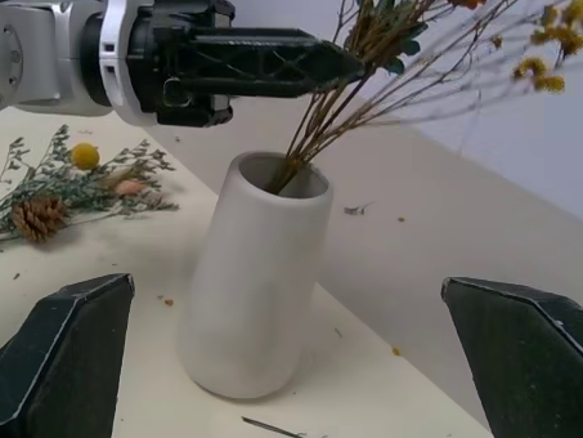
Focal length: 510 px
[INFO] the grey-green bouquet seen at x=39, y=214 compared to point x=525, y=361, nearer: point x=525, y=361
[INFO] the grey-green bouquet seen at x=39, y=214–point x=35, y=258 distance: 33 millimeters
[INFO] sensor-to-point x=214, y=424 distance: 285 millimeters
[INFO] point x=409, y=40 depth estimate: 240 millimeters
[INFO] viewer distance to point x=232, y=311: 270 millimeters
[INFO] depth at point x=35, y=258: 360 millimeters
